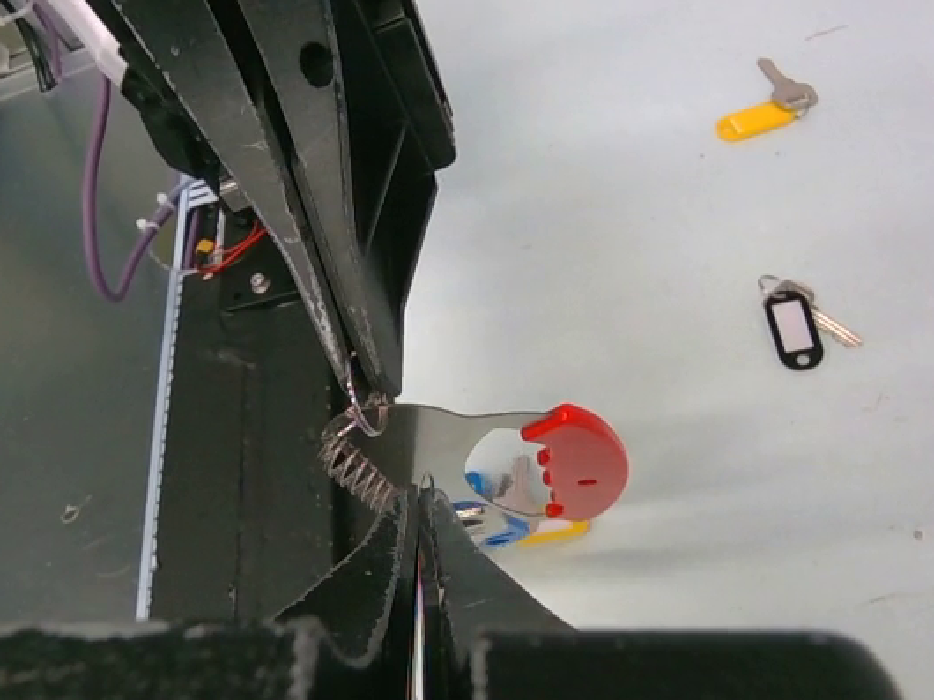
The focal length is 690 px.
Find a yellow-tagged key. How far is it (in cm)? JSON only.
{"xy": [744, 124], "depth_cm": 43.3}
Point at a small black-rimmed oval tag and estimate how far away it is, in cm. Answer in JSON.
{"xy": [795, 332], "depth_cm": 36.8}
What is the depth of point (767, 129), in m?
0.428
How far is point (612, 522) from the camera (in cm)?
35.6
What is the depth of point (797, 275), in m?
0.384
